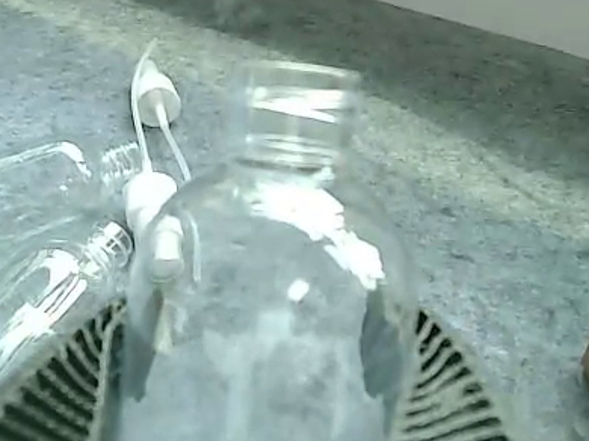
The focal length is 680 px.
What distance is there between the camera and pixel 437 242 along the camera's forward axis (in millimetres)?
300

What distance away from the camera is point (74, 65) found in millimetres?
372

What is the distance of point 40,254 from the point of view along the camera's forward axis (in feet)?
0.879

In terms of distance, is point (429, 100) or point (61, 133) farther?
point (429, 100)

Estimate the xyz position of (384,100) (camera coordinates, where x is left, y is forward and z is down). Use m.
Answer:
(-0.049, 0.376, -0.066)

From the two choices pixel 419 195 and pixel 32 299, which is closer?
pixel 32 299

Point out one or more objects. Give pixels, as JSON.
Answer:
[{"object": "bottle", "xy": [269, 249]}]

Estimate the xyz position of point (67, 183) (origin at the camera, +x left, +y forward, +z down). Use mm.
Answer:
(102, 300, -17)

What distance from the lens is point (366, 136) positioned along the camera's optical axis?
351mm

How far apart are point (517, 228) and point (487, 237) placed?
1.6 cm

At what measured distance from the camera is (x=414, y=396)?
4.06 inches

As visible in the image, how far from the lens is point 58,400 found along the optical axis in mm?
95

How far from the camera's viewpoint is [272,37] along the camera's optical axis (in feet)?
1.368

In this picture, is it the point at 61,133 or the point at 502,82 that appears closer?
the point at 61,133

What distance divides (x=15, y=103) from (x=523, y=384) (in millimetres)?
268

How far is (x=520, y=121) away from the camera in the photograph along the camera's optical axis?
1.223ft

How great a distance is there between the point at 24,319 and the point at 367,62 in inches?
9.89

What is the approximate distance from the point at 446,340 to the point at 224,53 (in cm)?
31.7
